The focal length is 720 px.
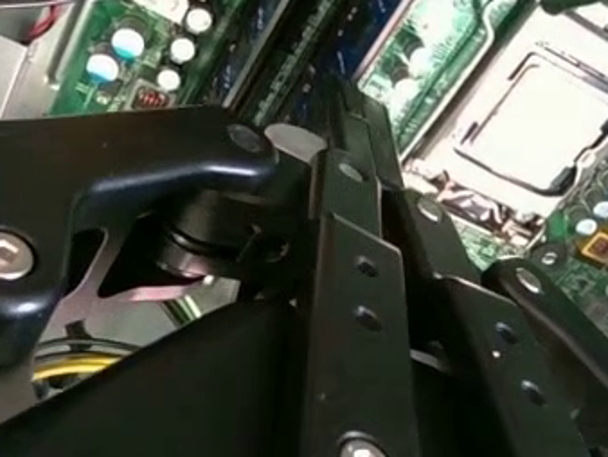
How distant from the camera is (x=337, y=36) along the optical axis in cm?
17.2

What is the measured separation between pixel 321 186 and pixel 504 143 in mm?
92

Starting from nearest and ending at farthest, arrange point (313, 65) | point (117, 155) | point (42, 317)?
point (42, 317) → point (117, 155) → point (313, 65)

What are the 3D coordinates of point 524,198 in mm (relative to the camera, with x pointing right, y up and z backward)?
(63, 9, -207)

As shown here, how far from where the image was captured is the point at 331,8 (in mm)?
171

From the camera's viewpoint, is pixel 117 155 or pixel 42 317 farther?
pixel 117 155

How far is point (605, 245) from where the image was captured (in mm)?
217

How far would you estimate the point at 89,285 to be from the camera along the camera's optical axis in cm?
10.0

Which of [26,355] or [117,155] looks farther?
[117,155]

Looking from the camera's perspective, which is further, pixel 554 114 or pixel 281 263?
pixel 554 114

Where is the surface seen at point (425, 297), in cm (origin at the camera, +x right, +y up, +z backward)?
(1.8, -1.0, -11.0)

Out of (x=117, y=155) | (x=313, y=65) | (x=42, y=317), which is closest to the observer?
(x=42, y=317)

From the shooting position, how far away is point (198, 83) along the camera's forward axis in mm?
177

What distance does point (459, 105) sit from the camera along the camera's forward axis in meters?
0.188

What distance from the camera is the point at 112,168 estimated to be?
0.095 meters

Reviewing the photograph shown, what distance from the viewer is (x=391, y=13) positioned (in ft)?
0.505

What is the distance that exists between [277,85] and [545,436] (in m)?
0.121

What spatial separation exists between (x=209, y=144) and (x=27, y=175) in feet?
0.109

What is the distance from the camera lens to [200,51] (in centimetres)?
17.1

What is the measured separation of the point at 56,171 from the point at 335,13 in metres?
0.102

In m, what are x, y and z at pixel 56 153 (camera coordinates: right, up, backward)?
(-0.032, 0.010, -0.092)

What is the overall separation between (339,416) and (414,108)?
0.436 ft

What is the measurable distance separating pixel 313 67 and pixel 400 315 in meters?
0.102
